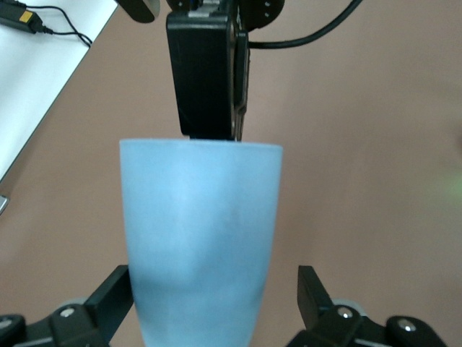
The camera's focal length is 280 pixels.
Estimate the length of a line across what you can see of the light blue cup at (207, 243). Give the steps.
True size ≈ 7.1 cm
Edges: (127, 243), (271, 243)
Size in the image = 271 − 127 = 144 px
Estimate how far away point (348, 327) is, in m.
0.097
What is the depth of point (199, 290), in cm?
12.4
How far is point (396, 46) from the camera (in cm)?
71.1
